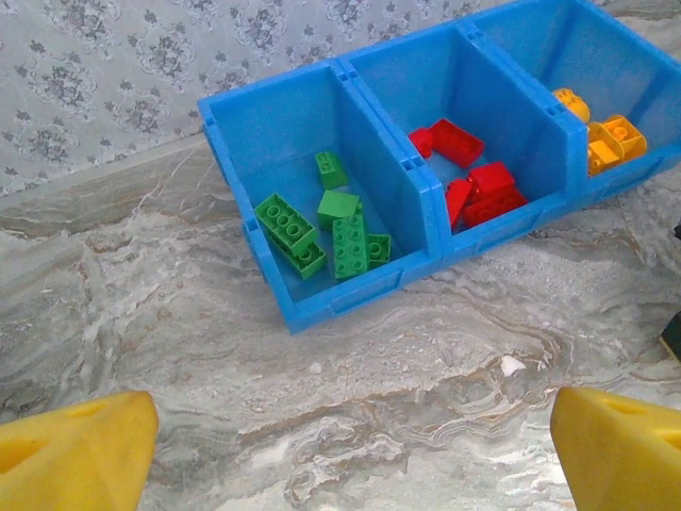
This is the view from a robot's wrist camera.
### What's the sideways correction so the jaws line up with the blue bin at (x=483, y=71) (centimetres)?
14.2 cm to the right

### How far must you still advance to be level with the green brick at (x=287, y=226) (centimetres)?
About 31.8 cm

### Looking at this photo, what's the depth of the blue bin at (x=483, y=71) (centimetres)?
About 44.5 cm

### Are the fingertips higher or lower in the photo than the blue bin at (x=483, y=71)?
Lower

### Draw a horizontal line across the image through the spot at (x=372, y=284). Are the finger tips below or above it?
Below

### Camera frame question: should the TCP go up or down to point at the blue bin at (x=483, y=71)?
Up

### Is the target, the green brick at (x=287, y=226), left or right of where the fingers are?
Left

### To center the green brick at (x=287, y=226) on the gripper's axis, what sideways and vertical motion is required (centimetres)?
6.2 cm to the left; 8.1 cm down

